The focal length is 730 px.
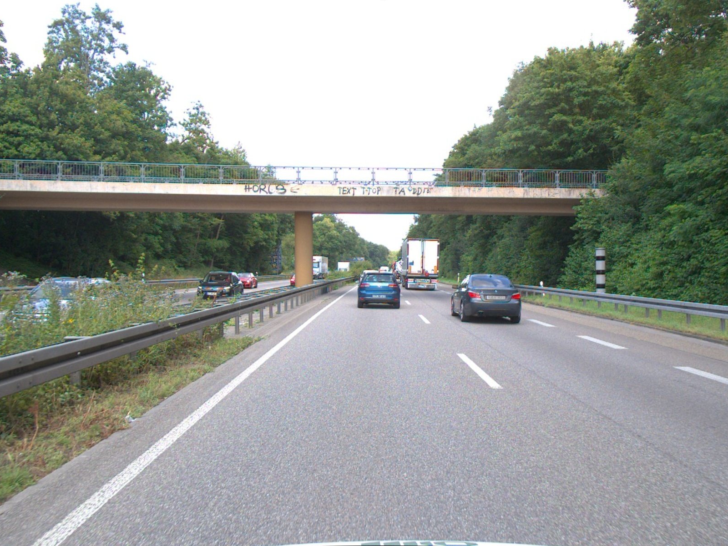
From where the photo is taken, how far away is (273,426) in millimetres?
7157

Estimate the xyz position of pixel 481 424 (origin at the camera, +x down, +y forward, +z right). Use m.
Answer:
(1.47, 7.46, 1.20)

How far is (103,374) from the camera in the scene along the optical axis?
29.1 ft

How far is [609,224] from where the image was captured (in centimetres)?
3650

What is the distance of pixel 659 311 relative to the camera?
23.8m

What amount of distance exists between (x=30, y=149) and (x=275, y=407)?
43.3 meters

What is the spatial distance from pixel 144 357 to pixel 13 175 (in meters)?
40.7

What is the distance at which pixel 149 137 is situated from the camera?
58069 millimetres

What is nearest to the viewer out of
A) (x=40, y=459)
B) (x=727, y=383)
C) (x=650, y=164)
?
(x=40, y=459)

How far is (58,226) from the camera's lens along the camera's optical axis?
47894mm

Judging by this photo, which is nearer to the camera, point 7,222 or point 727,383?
point 727,383

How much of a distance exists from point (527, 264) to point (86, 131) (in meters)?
32.0

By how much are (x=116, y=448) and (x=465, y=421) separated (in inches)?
134

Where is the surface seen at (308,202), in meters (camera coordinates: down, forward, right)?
(-3.91, 42.91, -3.22)

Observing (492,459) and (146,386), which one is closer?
(492,459)

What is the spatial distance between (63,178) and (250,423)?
145ft

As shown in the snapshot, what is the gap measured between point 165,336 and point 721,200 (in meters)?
19.4

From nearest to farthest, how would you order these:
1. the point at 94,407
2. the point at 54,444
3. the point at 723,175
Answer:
the point at 54,444, the point at 94,407, the point at 723,175

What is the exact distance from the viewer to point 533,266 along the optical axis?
170 ft

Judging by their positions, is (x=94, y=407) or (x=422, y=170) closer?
(x=94, y=407)

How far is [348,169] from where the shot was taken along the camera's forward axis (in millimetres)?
41225

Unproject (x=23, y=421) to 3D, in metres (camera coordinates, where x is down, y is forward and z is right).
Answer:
(1.28, 6.71, -3.07)

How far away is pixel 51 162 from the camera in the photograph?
3914 cm
